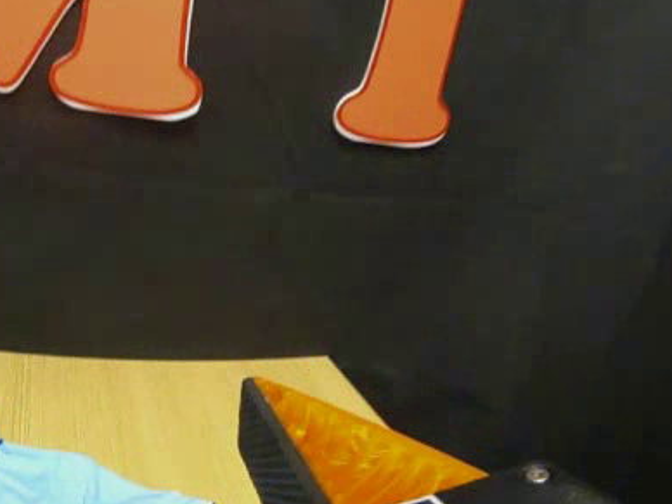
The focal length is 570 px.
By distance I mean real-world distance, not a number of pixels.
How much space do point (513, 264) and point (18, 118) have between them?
703 mm

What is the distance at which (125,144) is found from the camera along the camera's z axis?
19.75 inches

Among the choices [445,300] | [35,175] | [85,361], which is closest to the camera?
[35,175]

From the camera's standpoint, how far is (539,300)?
79.5cm

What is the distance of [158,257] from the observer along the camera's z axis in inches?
23.08

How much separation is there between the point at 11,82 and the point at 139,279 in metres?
0.28

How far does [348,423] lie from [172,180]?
1.521 feet

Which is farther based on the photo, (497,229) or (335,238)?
(497,229)

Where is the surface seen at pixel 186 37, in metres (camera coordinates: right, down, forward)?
(-0.133, -0.230, 0.476)

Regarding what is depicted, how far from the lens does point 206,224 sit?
23.16 inches

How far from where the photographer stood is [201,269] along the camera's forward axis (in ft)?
2.03

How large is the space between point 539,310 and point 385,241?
0.951ft

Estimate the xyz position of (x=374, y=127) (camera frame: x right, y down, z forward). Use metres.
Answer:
(0.048, -0.153, 0.617)

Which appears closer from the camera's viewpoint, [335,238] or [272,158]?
[272,158]

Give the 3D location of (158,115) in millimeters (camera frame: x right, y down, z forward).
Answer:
(-169, -150, 500)

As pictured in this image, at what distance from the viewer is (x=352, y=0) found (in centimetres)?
54.0

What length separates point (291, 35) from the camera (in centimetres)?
52.6

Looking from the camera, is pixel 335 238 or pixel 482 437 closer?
pixel 335 238

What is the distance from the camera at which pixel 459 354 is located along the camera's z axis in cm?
82.4

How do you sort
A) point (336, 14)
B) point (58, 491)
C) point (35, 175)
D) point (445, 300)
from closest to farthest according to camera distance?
1. point (58, 491)
2. point (35, 175)
3. point (336, 14)
4. point (445, 300)

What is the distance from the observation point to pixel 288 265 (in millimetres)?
666

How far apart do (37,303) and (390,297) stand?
454 millimetres

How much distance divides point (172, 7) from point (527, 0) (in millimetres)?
475
